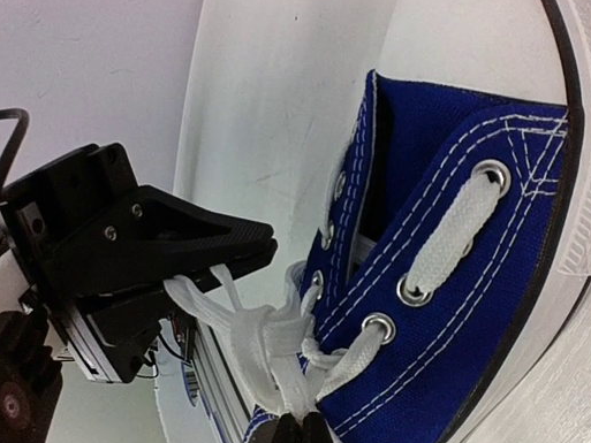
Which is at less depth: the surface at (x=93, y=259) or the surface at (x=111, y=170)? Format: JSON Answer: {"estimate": "surface at (x=93, y=259)"}
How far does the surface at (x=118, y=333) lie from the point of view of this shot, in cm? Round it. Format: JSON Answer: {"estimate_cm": 14}
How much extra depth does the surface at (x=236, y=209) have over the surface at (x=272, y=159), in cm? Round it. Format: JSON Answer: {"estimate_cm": 7}
